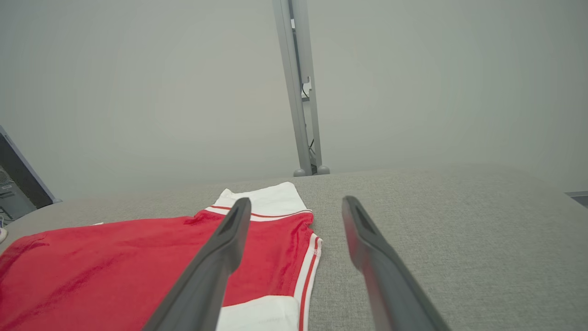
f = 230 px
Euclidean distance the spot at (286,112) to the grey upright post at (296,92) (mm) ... 59
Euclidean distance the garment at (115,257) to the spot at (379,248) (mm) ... 333
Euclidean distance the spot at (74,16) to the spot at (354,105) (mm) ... 760
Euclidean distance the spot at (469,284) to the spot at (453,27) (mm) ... 578
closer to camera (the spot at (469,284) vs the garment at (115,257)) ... spot at (469,284)
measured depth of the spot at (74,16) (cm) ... 54.3
